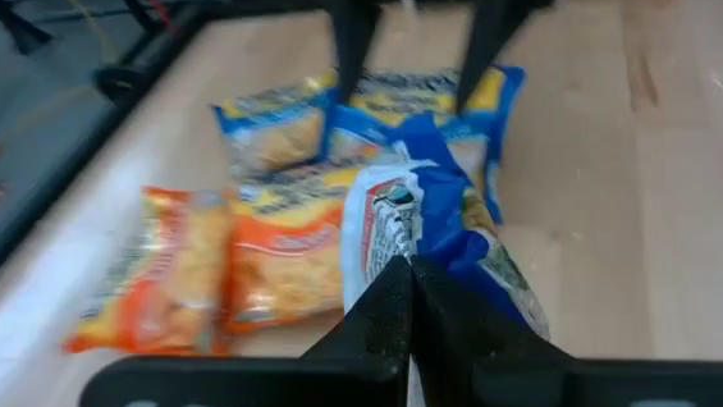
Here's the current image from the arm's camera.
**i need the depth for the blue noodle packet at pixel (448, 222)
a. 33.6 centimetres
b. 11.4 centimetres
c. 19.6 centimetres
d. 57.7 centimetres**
b

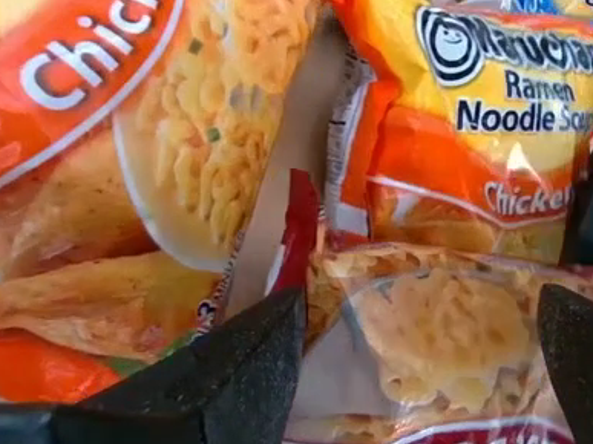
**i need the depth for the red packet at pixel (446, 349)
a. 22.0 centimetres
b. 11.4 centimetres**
b

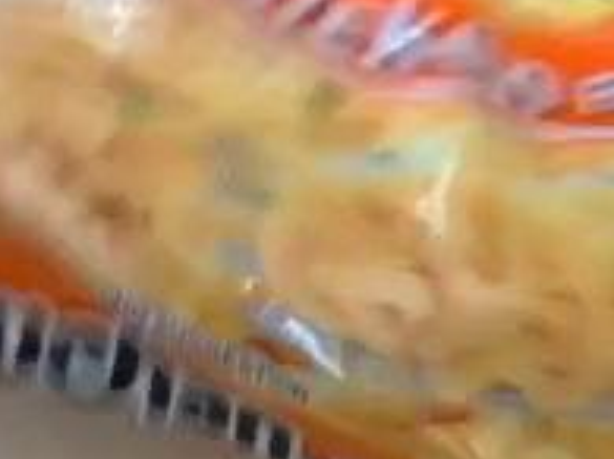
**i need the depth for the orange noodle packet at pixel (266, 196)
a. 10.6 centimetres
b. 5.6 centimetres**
a

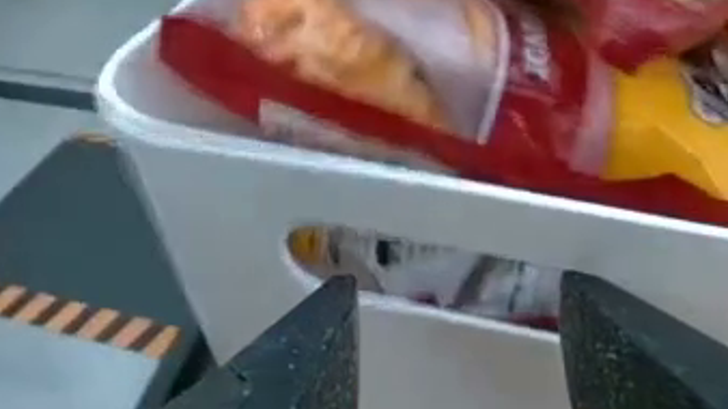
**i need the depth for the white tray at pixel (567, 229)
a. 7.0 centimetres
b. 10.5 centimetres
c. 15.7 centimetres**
b

